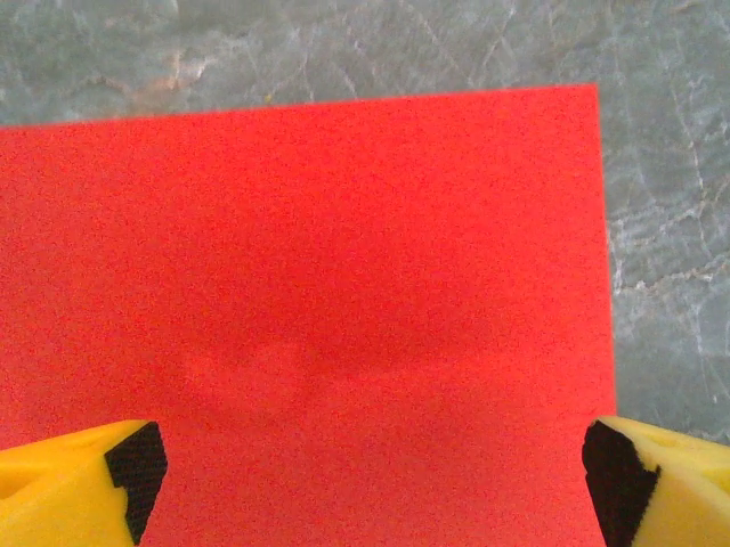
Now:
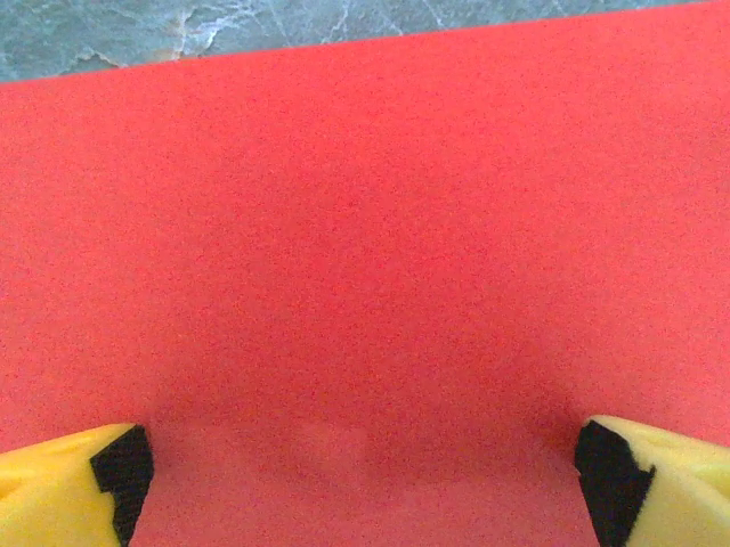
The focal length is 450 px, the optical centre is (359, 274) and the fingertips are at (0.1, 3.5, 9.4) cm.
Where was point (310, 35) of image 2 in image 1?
[278, 74]
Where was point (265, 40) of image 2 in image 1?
[243, 76]
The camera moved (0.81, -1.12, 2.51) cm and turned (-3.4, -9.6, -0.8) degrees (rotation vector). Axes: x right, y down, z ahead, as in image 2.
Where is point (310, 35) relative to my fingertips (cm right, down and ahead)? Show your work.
Same point in image 1: (278, 74)
Lens distortion: small
Without the rotation = (278, 74) rotated by (3.4, 9.6, 0.8) degrees = (356, 44)
Disparity in x = 356 - 310 = 46 px
Pixels from centre = 356 - 359 = -3 px
Depth = (focal length * move right - pixels from centre * move ahead) / disparity = (450 * 0.81 - (-3) * 2.51) / 46 = (364.5 - (-7.53)) / 46 = 372.03 / 46 = 8.1 cm
Right of the camera = (x - centre x) * depth / focal length = (310 - 359) * 8.1 / 450 = -0.9 cm
Down from the camera = (y - centre y) * depth / focal length = (35 - 274) * 8.1 / 450 = -4.3 cm
Offset = (right, down, depth) - fingertips = (-0.9, -4.3, 8.1) - (0.1, 3.5, 9.4) = (-1.0, -7.8, -1.3) cm
Between the fingers? no
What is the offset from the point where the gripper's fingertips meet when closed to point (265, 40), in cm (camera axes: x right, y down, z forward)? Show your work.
Same point in image 1: (243, 76)
Lens distortion: small
Without the rotation = (243, 76) rotated by (3.4, 9.6, 0.8) degrees = (322, 48)
Disparity in x = 322 - 265 = 57 px
Pixels from centre = 322 - 359 = -37 px
Depth = (focal length * move right - pixels from centre * move ahead) / disparity = (450 * 0.81 - (-37) * 2.51) / 57 = (364.5 - (-92.87)) / 57 = 457.37 / 57 = 8.0 cm
Right of the camera = (x - centre x) * depth / focal length = (265 - 359) * 8.0 / 450 = -1.7 cm
Down from the camera = (y - centre y) * depth / focal length = (40 - 274) * 8.0 / 450 = -4.2 cm
Offset = (right, down, depth) - fingertips = (-1.7, -4.2, 8.0) - (0.1, 3.5, 9.4) = (-1.8, -7.7, -1.4) cm
Between the fingers? no
